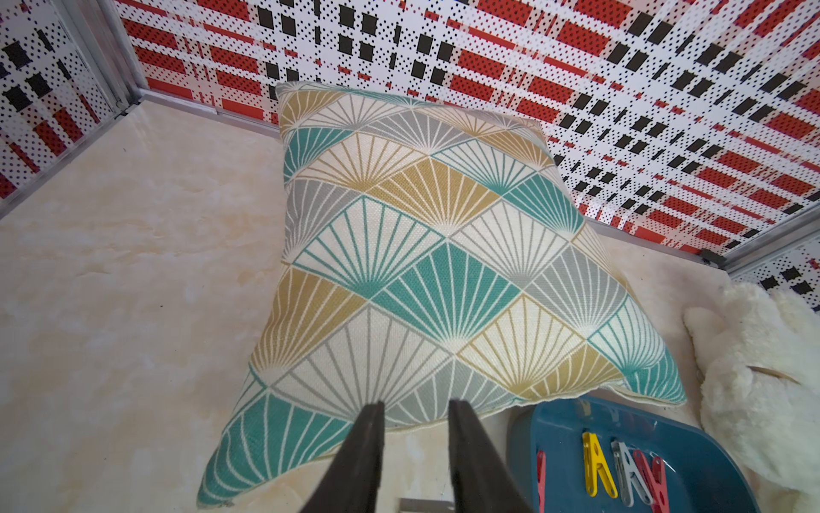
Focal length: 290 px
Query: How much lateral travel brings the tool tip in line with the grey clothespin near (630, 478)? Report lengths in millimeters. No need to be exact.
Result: Right by 241 mm.
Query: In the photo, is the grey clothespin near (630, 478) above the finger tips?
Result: No.
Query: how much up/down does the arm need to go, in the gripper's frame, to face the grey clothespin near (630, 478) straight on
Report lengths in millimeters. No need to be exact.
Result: Down by 264 mm.
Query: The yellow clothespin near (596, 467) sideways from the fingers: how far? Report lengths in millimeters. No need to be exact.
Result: Right by 203 mm.
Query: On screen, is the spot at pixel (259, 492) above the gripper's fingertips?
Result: No.
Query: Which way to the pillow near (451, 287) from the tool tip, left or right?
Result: Right.
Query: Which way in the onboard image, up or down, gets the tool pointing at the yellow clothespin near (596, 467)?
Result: Down.
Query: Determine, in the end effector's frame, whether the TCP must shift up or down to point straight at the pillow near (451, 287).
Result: Down.
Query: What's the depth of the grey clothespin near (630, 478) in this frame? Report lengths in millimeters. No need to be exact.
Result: 318 mm.
